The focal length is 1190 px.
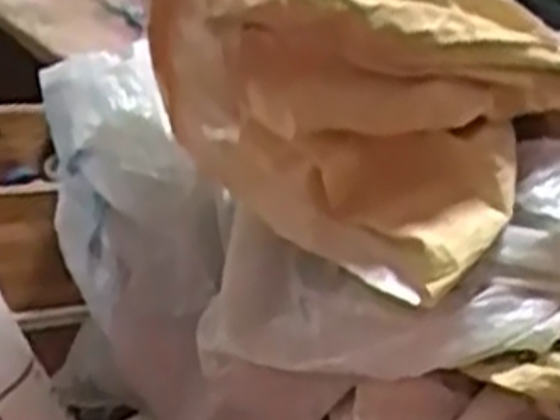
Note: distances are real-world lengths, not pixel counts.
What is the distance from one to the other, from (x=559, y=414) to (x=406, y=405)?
0.319ft

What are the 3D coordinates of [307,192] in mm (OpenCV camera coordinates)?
(17, -11, 747)

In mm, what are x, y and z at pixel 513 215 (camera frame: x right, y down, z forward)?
(145, 3, 730)

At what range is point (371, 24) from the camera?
670 mm

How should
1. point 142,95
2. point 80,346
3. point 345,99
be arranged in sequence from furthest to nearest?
point 80,346 > point 142,95 > point 345,99

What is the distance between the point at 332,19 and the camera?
2.163 ft

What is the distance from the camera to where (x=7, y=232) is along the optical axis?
3.276ft

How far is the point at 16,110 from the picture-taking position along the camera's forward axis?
1.168m

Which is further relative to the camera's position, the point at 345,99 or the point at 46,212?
the point at 46,212

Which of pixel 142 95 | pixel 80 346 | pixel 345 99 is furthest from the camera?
pixel 80 346

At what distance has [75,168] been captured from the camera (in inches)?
32.22

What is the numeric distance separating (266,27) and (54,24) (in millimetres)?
734

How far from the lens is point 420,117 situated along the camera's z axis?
2.341 ft

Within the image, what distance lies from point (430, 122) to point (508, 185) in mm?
62

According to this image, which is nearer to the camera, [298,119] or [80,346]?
[298,119]

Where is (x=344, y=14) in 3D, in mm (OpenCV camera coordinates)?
(36, -108, 660)

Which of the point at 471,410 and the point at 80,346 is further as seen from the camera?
the point at 80,346

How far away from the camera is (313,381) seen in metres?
0.749

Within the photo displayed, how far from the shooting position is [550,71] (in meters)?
0.722

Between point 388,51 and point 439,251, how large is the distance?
0.119m

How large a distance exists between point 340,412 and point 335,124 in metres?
0.187

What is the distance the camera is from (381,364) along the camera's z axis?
2.401 ft
